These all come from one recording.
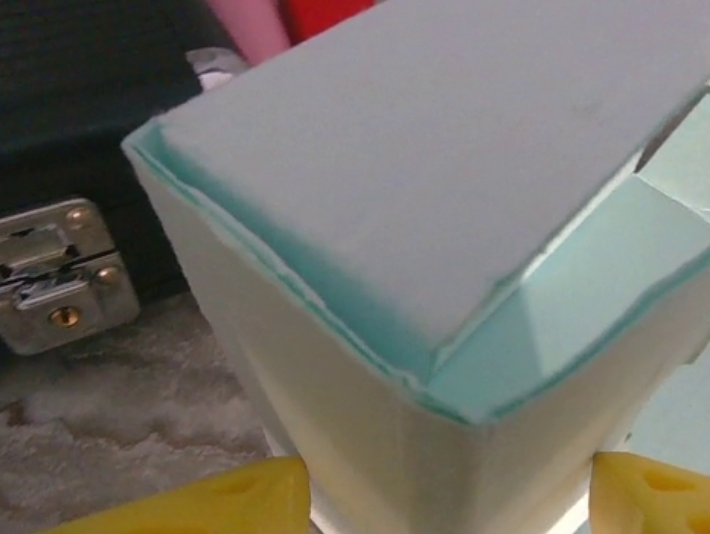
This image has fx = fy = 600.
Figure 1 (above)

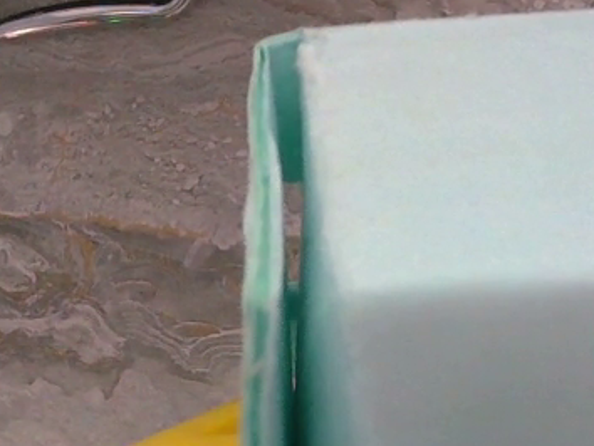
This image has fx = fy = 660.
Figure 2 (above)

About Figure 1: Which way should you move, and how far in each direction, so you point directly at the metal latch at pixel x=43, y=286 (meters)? 0.081 to the left, then 0.016 up
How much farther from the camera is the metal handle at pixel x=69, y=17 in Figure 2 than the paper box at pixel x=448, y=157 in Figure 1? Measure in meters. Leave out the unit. 0.199
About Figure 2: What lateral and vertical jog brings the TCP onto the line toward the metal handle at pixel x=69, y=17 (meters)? 0.090 to the left, then 0.022 up
